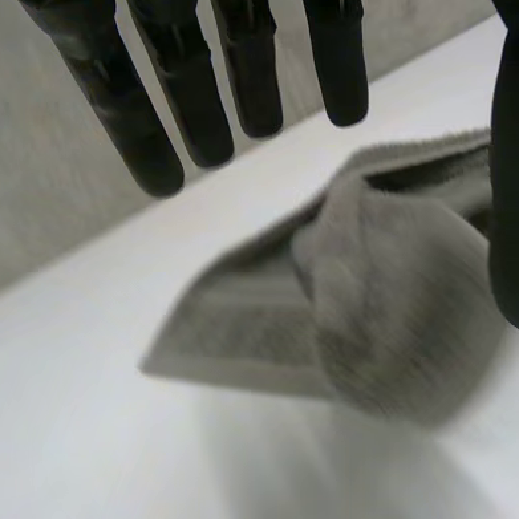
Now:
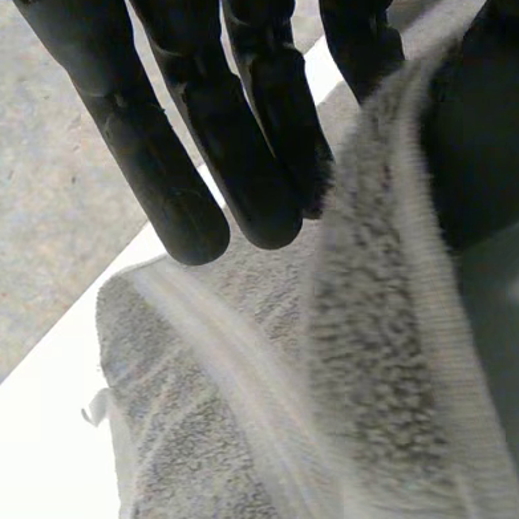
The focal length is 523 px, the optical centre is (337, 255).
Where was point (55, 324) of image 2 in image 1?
[79, 246]
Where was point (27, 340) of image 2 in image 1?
[50, 252]
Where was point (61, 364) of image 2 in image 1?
[85, 290]
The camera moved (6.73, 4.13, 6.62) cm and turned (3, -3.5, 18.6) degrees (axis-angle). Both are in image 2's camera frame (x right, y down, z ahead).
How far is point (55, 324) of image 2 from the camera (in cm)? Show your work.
Match in image 1: (79, 246)
Lens distortion: small
Without the rotation = (79, 246) rotated by (-3, 3.5, -18.6) degrees = (131, 349)
Disparity in x = 131 - 55 = 76 px
Pixels from centre = 131 - 337 = -206 px
Depth = (focal length * move right - pixels from centre * move ahead) / disparity = (523 * 6.73 - (-206) * 6.62) / 76 = (3519.79 - (-1363.72)) / 76 = 4883.51 / 76 = 64.3 cm
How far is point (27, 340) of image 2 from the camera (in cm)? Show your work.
Match in image 1: (50, 252)
Lens distortion: small
Without the rotation = (50, 252) rotated by (-3, 3.5, -18.6) degrees = (106, 363)
Disparity in x = 106 - 27 = 79 px
Pixels from centre = 106 - 337 = -231 px
Depth = (focal length * move right - pixels from centre * move ahead) / disparity = (523 * 6.73 - (-231) * 6.62) / 79 = (3519.79 - (-1529.22)) / 79 = 5049.01 / 79 = 63.9 cm
